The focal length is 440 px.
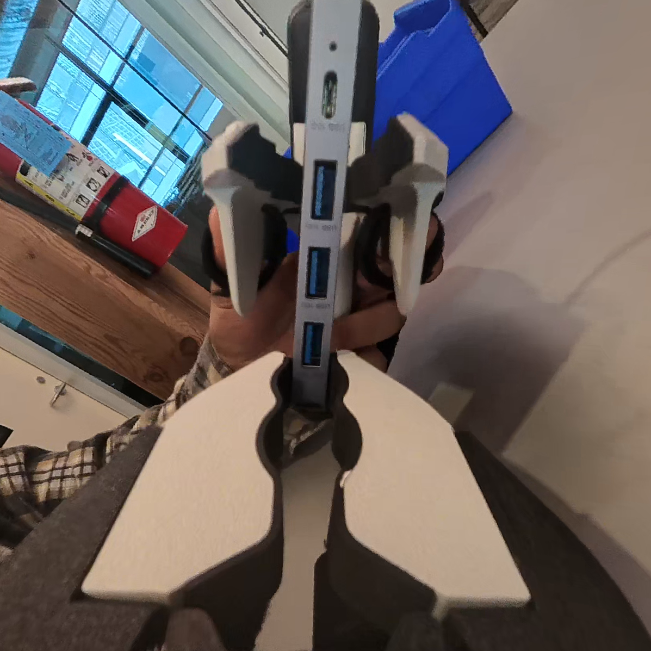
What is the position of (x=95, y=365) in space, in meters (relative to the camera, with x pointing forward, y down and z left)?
(2.892, 0.304, 1.572)

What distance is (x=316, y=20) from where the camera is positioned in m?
0.10

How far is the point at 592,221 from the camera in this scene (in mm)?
243

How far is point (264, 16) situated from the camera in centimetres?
451.4

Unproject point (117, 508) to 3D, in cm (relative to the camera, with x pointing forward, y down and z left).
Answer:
(7.0, 3.2, 3.6)

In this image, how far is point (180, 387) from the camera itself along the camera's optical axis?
347 millimetres

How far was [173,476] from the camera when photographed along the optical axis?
7.7cm

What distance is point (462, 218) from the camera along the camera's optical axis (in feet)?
1.16

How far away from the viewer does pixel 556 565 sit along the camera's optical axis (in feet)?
0.21

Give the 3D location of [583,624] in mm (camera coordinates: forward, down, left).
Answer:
(56, 41, -35)

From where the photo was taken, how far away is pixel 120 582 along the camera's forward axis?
58 mm

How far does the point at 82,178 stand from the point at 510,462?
0.73 meters

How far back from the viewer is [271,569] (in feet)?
0.22
